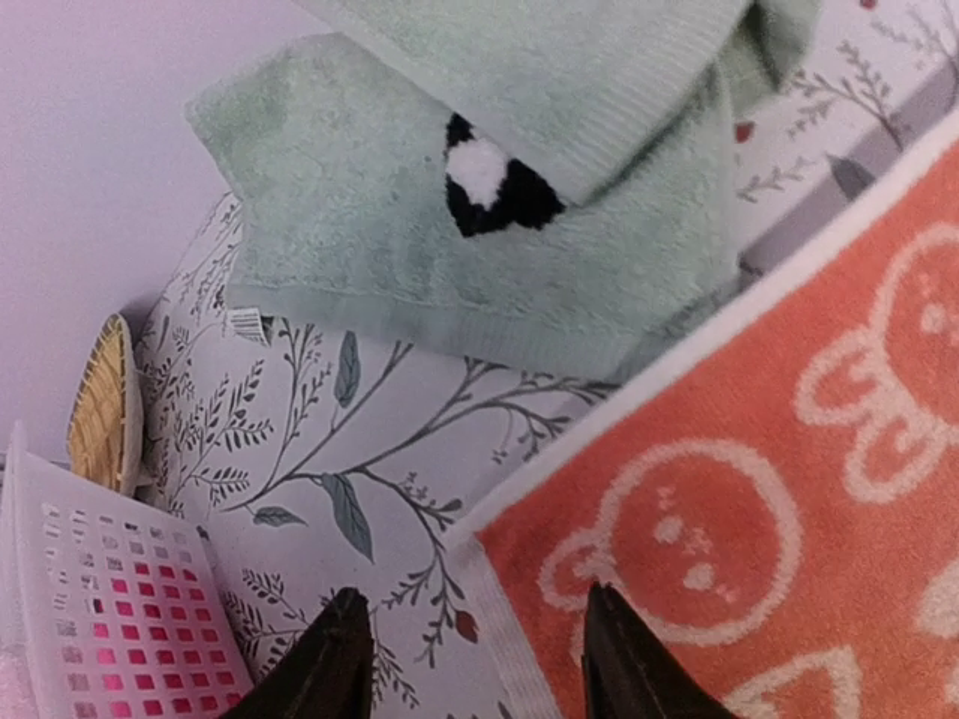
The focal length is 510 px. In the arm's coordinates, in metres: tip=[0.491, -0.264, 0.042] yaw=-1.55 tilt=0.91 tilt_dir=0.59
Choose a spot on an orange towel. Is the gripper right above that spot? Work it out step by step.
Orange towel: at (779, 451)
Spot straight below the gripper: (560, 582)
Offset right in the picture ≈ 0.058 m
Offset up in the picture ≈ 0.030 m
Picture right, in the arm's axes = (cos(yaw), sin(yaw)) = (cos(-1.55), sin(-1.55)) = (0.021, -1.000)
Picture up, in the arm's axes = (-sin(yaw), cos(yaw)) = (1.000, 0.021)
Move = offset right × picture right + offset up × picture up = 0.058 × (0.021, -1.000) + 0.030 × (1.000, 0.021) = (0.031, -0.057) m
Target = tip + move = (0.491, -0.264) + (0.031, -0.057) = (0.522, -0.321) m
Distance to move = √(0.031² + (-0.057)²) = 0.065 m
Lined up (within 0.02 m)? 0.065 ≥ 0.02, so no
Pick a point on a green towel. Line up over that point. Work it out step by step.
Green towel: at (451, 255)
Spot straight below the gripper: (560, 582)
Offset right in the picture ≈ -0.030 m
Offset up in the picture ≈ 0.099 m
Picture right, in the arm's axes = (cos(yaw), sin(yaw)) = (cos(-1.55), sin(-1.55)) = (0.021, -1.000)
Picture up, in the arm's axes = (-sin(yaw), cos(yaw)) = (1.000, 0.021)
Move = offset right × picture right + offset up × picture up = -0.030 × (0.021, -1.000) + 0.099 × (1.000, 0.021) = (0.098, 0.032) m
Target = tip + move = (0.491, -0.264) + (0.098, 0.032) = (0.589, -0.232) m
Distance to move = √(0.098² + 0.032²) = 0.103 m
Lined up already (within 0.02 m)? 0.103 ≥ 0.02, so no
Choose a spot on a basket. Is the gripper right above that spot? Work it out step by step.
Basket: at (105, 601)
Spot straight below the gripper: (560, 582)
Offset right in the picture ≈ -0.149 m
Offset up in the picture ≈ -0.027 m
Picture right, in the arm's axes = (cos(yaw), sin(yaw)) = (cos(-1.55), sin(-1.55)) = (0.021, -1.000)
Picture up, in the arm's axes = (-sin(yaw), cos(yaw)) = (1.000, 0.021)
Move = offset right × picture right + offset up × picture up = -0.149 × (0.021, -1.000) + (-0.027) × (1.000, 0.021) = (-0.030, 0.148) m
Target = tip + move = (0.491, -0.264) + (-0.030, 0.148) = (0.461, -0.116) m
Distance to move = √((-0.030)² + 0.148²) = 0.151 m
Lined up (within 0.02 m)? 0.151 ≥ 0.02, so no
